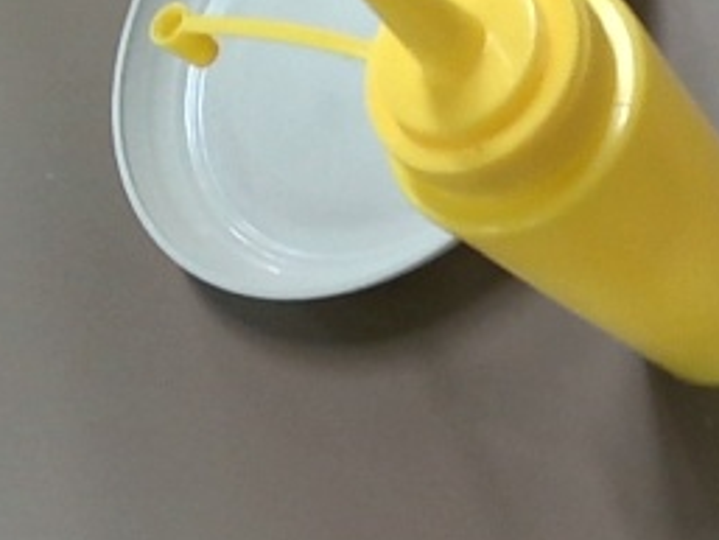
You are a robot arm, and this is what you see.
Can you tell how much farther the camera is from the spot at pixel (x=244, y=163) than from the spot at pixel (x=700, y=6) in cm? -> 7.4
I want to know how far the spot at pixel (x=588, y=57) is from the camera. Use cm. -> 15.8
How far is the spot at pixel (x=376, y=169) from me, looking through this camera in cm? -> 35.4
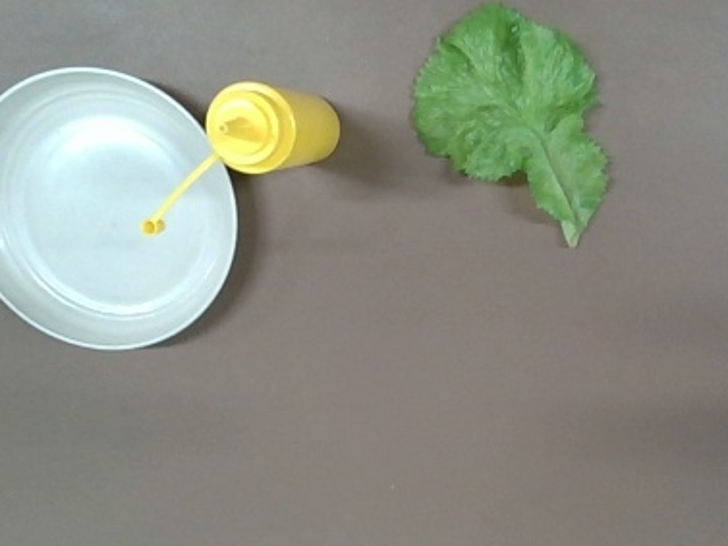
I want to know how far the spot at pixel (x=445, y=126) is from the camera. Use cm. -> 52.1
How far is the spot at pixel (x=329, y=236) from me, looking through this camera in cm? -> 55.8
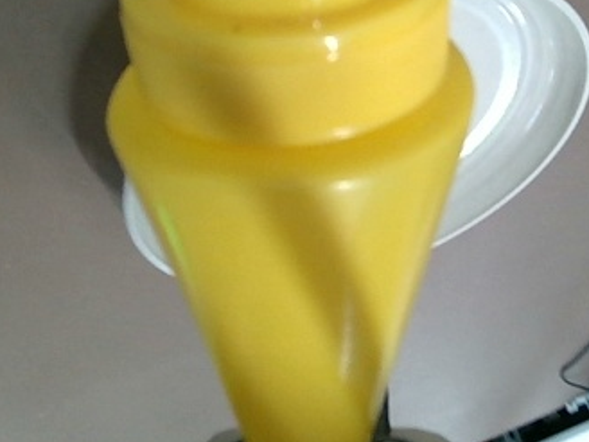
I want to know how far the spot at pixel (x=559, y=212) is from the camera. Use cm. -> 46.2
How far is the spot at pixel (x=327, y=367) from me, looking through this camera in cm? -> 8.9
